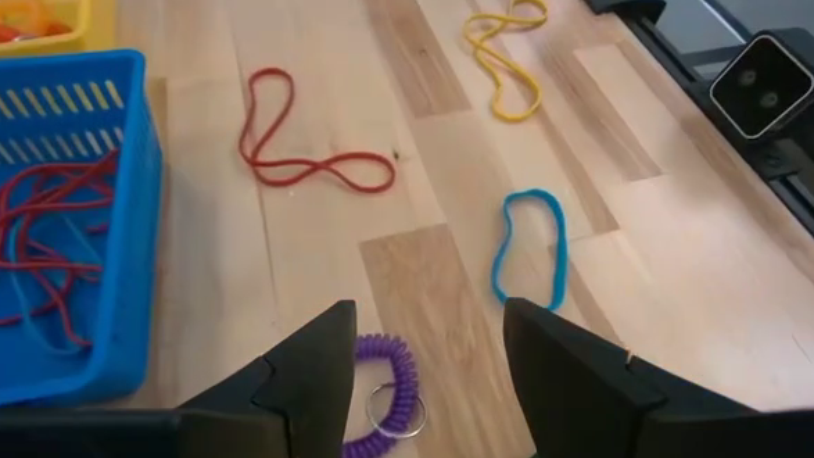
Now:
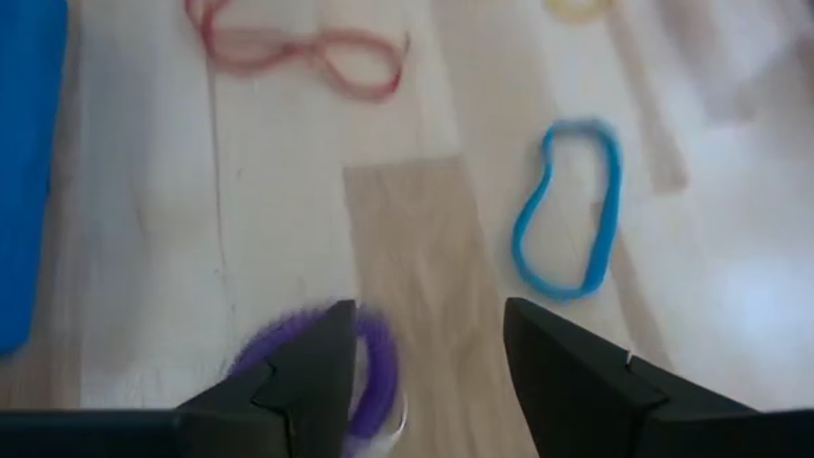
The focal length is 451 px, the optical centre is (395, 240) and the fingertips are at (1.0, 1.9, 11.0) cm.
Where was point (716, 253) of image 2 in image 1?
[650, 276]
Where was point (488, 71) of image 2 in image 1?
[456, 164]
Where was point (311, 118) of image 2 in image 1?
[332, 212]
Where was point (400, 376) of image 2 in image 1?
[419, 385]
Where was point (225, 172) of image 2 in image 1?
[275, 254]
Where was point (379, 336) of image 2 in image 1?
[399, 356]
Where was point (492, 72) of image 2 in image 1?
[460, 164]
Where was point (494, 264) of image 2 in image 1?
[480, 296]
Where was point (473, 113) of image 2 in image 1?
[449, 193]
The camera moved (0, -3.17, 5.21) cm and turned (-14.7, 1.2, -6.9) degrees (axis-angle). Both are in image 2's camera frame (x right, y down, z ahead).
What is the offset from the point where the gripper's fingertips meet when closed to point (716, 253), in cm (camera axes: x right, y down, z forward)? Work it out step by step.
Match in image 1: (650, 276)
Lens distortion: small
Corrected for the turn = (650, 276) rotated by (14.7, -1.2, 6.9) degrees = (639, 190)
Parallax in x = 639 - 716 = -77 px
Pixels from centre = 639 - 395 = 244 px
Depth = (focal length · move right - pixels from centre · move ahead) / parallax = (451 · 0 - 244 · 5.21) / (-77) = (0 - 1271.24) / (-77) = -1271.24 / (-77) = 16.5 cm
Right of the camera ≈ 11.9 cm
Down from the camera ≈ 0.5 cm
From the fingertips = (right, down, depth) - fingertips = (11.9, 0.5, 16.5) - (1.0, 1.9, 11.0) = (10.9, -1.4, 5.5) cm
Between the fingers? no
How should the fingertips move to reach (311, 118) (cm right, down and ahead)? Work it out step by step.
Match in image 1: (332, 212)
Lens distortion: small
Corrected for the turn = (332, 212) rotated by (14.7, -1.2, 6.9) degrees = (330, 83)
Parallax in y = 83 - 118 = -35 px
Pixels from centre = 83 - 240 = -157 px
Depth = (focal length · move down - pixels from centre · move ahead) / parallax = (451 · (-3.17) - (-157) · 5.21) / (-35) = (-1429.67 - (-817.97)) / (-35) = -611.7 / (-35) = 17.5 cm
Right of the camera = (x - centre x) · depth / focal length = (311 - 395) · 17.5 / 451 = -3.3 cm
Down from the camera = (y - centre y) · depth / focal length = (118 - 240) · 17.5 / 451 = -4.7 cm
From the fingertips = (right, down, depth) - fingertips = (-3.3, -4.7, 17.5) - (1.0, 1.9, 11.0) = (-4.3, -6.6, 6.5) cm
Between the fingers? no
